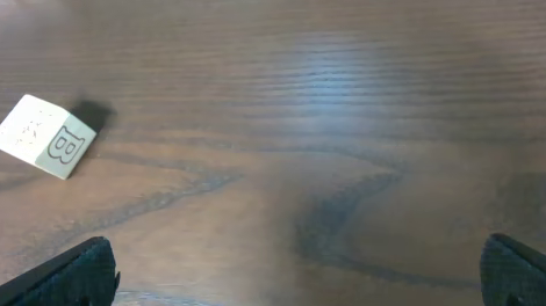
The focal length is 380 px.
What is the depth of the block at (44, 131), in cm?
18.4
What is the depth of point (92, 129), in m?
0.217
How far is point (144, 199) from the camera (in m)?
0.195
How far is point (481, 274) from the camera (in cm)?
9.6
